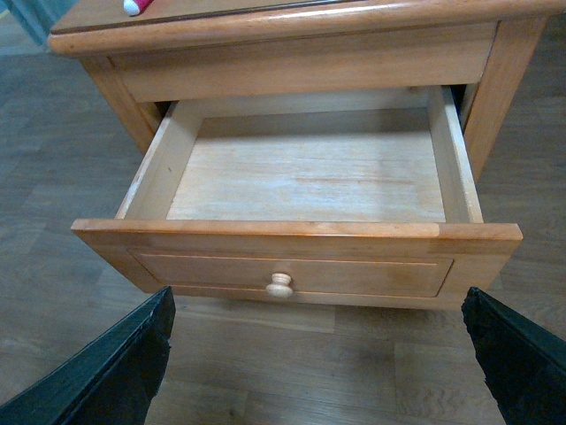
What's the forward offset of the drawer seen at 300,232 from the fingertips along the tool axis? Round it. Roughly 6 inches
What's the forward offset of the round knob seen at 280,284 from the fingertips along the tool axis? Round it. Roughly 7 inches
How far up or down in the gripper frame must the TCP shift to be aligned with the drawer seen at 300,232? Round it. 3 inches down
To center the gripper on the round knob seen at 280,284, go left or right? Left
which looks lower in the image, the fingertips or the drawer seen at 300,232 The fingertips
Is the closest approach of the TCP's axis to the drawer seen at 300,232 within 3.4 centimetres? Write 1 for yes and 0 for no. 0
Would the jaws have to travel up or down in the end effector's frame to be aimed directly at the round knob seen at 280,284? Down
